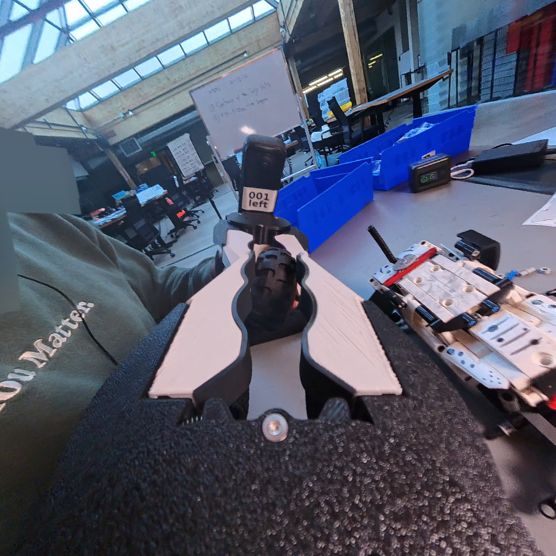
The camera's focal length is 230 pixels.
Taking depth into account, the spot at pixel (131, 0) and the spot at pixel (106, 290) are 6.698 metres apart.
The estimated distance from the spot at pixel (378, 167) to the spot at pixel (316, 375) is 0.730 metres.
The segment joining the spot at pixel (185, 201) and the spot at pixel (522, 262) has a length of 5.277 metres.
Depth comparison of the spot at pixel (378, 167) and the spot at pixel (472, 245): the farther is the spot at pixel (378, 167).
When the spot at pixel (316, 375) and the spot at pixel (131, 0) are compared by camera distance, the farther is the spot at pixel (131, 0).
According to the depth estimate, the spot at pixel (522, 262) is 0.280 metres from the camera.
